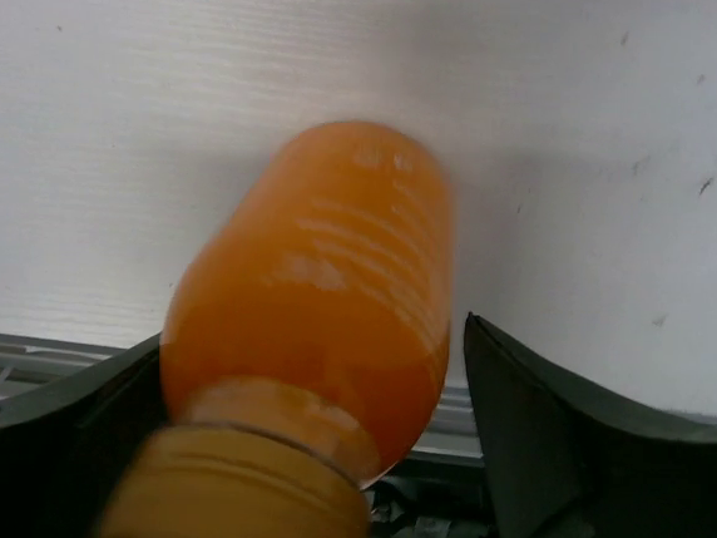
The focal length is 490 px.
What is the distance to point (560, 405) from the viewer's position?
0.080 meters

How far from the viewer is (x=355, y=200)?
0.111m

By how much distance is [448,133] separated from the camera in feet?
0.480

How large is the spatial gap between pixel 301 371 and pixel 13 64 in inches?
5.41

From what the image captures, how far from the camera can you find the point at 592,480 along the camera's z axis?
6.6 cm

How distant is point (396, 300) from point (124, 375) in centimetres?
5.5

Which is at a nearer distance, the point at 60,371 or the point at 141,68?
the point at 141,68

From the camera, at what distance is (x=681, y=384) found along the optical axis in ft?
0.654

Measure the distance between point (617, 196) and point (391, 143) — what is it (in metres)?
0.074

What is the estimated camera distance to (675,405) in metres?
0.207

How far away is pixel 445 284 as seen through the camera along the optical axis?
0.123 m

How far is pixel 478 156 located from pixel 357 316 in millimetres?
82

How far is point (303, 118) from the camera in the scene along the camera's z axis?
148 millimetres

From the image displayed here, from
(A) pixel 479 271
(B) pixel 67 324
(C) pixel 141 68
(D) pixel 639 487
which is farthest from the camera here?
(B) pixel 67 324

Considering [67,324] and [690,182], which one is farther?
[67,324]

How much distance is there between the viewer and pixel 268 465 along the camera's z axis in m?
0.070

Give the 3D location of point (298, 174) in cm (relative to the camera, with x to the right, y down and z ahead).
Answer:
(-1.5, -2.3, 12.1)

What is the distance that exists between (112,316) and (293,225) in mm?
146

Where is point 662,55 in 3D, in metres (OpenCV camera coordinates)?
(0.080, -0.056, 0.127)

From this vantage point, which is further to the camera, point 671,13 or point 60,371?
point 60,371

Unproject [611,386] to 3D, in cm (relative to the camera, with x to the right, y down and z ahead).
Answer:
(10.6, 4.9, 20.4)

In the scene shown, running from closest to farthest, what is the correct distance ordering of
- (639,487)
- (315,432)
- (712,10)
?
1. (639,487)
2. (315,432)
3. (712,10)

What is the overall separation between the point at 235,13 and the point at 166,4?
0.019 metres
